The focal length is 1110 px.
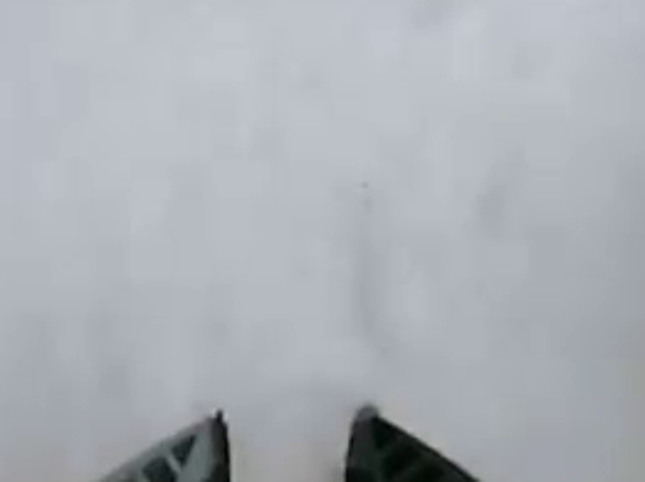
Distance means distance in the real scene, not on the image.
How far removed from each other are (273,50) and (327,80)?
0.014 metres

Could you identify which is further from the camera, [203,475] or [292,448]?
[292,448]

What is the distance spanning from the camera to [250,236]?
18.8 centimetres

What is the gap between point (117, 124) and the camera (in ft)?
0.690

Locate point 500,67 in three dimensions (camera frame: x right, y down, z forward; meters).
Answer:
(0.029, -0.028, 0.181)

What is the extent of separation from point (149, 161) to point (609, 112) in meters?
0.082

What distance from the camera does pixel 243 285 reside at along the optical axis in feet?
0.607

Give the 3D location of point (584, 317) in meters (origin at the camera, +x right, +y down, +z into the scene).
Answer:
(0.037, 0.011, 0.159)

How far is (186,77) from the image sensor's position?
0.208m

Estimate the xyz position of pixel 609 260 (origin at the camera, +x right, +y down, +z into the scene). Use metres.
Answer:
(0.041, 0.003, 0.161)

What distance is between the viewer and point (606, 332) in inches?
6.20

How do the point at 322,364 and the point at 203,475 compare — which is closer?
the point at 203,475

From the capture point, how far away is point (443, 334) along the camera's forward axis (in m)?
0.167

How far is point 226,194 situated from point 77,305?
34 mm

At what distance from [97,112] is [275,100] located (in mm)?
39

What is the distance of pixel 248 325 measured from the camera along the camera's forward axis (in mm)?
182

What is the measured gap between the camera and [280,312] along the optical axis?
0.591ft

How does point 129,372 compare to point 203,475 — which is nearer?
point 203,475

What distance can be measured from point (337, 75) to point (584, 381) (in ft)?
0.229

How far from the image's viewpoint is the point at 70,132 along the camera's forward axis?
215mm

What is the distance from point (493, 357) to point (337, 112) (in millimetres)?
53
